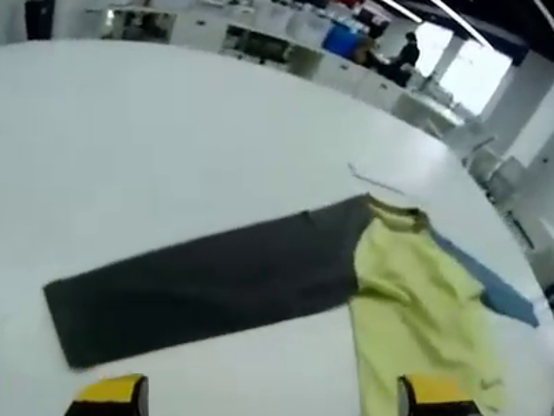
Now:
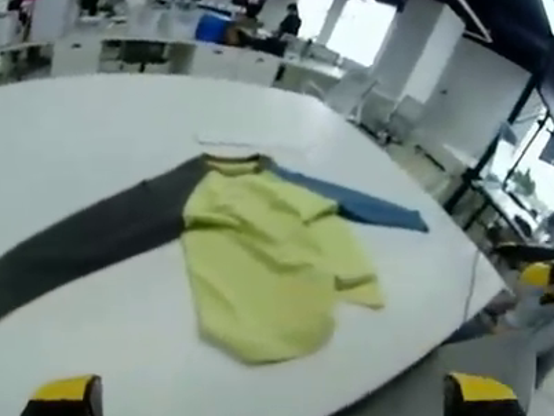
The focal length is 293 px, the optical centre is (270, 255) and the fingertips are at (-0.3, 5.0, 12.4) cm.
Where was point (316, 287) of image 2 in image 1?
[468, 391]
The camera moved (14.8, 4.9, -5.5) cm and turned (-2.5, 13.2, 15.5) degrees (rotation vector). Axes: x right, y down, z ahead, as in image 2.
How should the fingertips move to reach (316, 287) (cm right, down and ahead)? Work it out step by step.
In image 1: (468, 391)
Lens distortion: too large to triangulate
Estimated depth ≈ 38.4 cm
Right of the camera = (x − centre x) × depth / focal length = (316 − 270) × 38.4 / 293 = 6.0 cm
Down from the camera = (y − centre y) × depth / focal length = (287 − 255) × 38.4 / 293 = 4.2 cm
Offset = (right, down, depth) − fingertips = (6.0, 4.2, 38.4) − (-0.3, 5.0, 12.4) = (6.3, -0.8, 26.0) cm
Between the fingers? no
